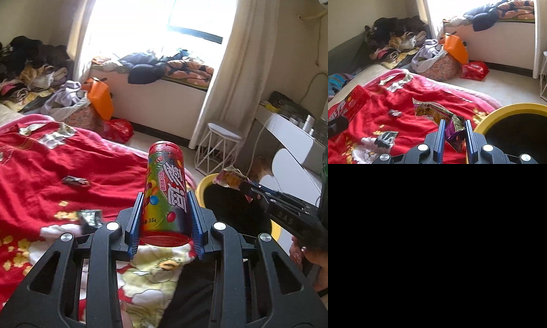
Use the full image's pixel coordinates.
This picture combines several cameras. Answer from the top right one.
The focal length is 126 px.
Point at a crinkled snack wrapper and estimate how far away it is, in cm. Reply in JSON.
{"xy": [435, 112], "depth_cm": 13.6}
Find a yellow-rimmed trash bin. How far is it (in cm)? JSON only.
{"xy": [533, 107], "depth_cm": 27.9}
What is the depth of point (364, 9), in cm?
151.2
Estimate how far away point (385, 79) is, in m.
0.71
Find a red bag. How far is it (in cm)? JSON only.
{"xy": [474, 70], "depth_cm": 150.9}
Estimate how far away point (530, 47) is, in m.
1.14
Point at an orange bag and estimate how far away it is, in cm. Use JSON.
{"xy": [456, 48], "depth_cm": 151.0}
